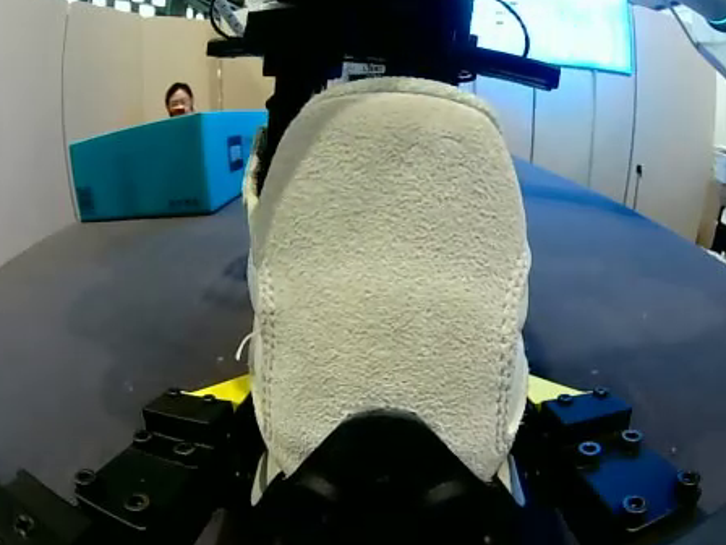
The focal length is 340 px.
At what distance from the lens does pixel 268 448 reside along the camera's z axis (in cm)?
8.1

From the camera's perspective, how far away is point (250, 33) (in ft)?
0.331

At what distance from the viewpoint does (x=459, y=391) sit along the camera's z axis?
7.5cm

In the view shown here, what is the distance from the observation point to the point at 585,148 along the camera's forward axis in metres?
1.784

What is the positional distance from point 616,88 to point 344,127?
2.611m

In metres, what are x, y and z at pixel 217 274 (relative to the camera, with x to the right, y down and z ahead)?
(-0.122, 0.004, 0.271)

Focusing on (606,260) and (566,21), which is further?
(566,21)

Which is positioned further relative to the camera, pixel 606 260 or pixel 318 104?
pixel 606 260

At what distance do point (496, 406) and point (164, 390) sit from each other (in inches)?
6.17

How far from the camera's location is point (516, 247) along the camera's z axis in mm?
77

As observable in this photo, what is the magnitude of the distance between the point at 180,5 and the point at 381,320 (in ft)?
18.439

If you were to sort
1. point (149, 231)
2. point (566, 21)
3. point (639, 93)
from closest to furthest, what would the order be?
point (149, 231) < point (566, 21) < point (639, 93)

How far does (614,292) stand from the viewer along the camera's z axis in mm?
213

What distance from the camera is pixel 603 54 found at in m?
1.063

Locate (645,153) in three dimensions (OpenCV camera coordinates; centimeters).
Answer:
(199.0, -80.3, 169.8)

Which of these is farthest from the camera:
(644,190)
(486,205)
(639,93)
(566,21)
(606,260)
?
(644,190)

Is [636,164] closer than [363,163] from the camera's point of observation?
No

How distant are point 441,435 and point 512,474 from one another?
0.025 metres

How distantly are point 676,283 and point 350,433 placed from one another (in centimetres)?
31.8

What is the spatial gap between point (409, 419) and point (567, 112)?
235.0 cm

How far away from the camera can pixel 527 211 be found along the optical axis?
1.350ft

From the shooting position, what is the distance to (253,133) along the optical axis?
566 mm

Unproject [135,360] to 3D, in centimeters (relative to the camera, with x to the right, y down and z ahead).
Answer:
(-13.6, 5.5, 16.7)
